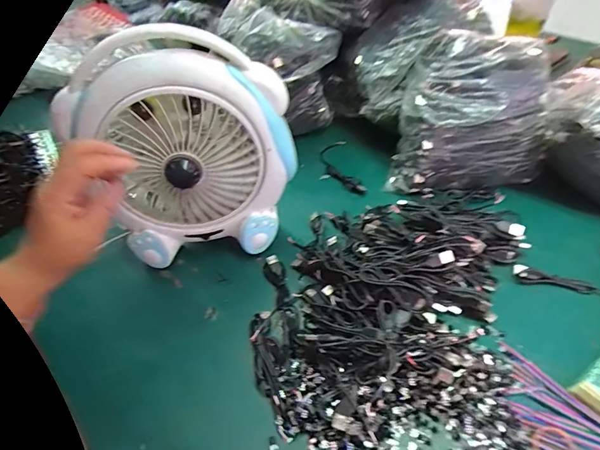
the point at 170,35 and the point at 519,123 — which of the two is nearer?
the point at 170,35

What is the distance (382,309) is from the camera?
43.7 centimetres

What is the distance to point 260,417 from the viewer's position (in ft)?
1.31

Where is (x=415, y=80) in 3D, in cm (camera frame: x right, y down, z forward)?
(17.2, -21.6, 60.7)

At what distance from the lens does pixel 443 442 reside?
0.37 m

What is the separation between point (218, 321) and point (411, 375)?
223mm

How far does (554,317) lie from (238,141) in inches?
15.86

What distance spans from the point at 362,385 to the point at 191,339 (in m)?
0.20

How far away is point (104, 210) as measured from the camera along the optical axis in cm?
35.1

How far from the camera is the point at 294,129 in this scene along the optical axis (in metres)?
0.71

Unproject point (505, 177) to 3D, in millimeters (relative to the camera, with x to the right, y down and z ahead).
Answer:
(297, -69, 589)

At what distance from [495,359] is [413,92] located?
37.2cm

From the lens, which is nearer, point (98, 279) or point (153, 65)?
point (153, 65)

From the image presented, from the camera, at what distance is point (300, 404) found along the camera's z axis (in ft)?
1.31

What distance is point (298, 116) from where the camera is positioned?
689mm

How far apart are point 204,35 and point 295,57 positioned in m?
0.23

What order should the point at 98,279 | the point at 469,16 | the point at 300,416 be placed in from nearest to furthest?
1. the point at 300,416
2. the point at 98,279
3. the point at 469,16

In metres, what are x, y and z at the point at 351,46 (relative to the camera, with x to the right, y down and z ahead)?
(0.082, -0.288, 0.655)

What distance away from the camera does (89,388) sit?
0.43 m

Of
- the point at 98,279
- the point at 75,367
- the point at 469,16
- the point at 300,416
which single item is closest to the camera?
the point at 300,416

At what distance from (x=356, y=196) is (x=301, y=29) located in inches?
10.51

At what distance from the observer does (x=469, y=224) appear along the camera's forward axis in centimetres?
50.1
